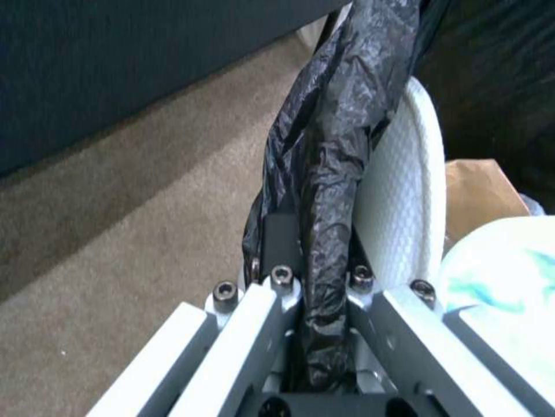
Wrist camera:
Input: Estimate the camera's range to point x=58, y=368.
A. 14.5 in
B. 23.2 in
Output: A. 14.5 in
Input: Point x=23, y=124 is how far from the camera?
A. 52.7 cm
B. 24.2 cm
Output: B. 24.2 cm
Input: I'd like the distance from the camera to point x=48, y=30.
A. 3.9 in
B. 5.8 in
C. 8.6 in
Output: C. 8.6 in
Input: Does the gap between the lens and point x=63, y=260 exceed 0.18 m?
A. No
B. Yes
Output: B. Yes
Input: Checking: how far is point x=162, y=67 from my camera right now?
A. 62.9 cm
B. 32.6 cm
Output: B. 32.6 cm
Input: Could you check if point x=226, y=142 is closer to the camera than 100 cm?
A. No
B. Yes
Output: B. Yes
